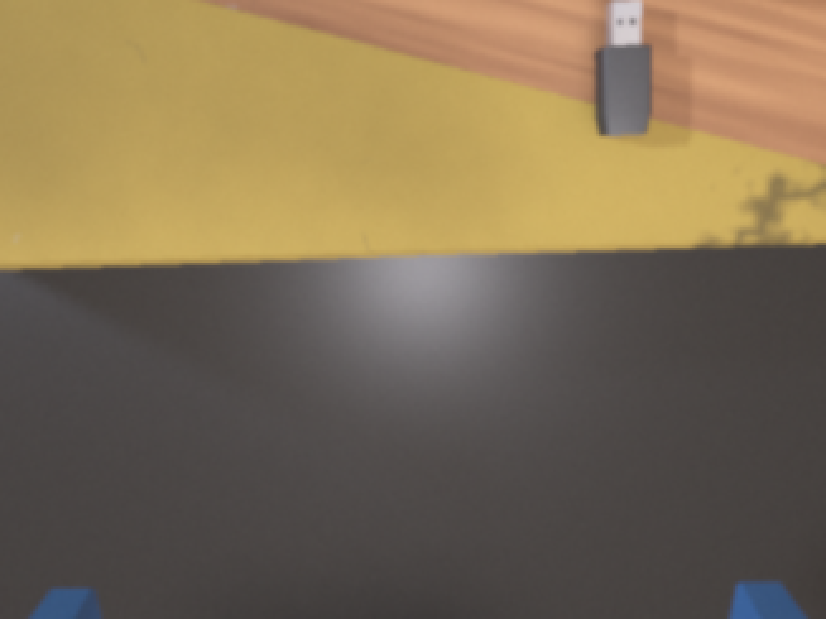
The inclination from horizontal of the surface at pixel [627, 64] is 0 degrees.
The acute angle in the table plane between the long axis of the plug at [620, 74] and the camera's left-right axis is 87 degrees.
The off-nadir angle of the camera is 12 degrees.
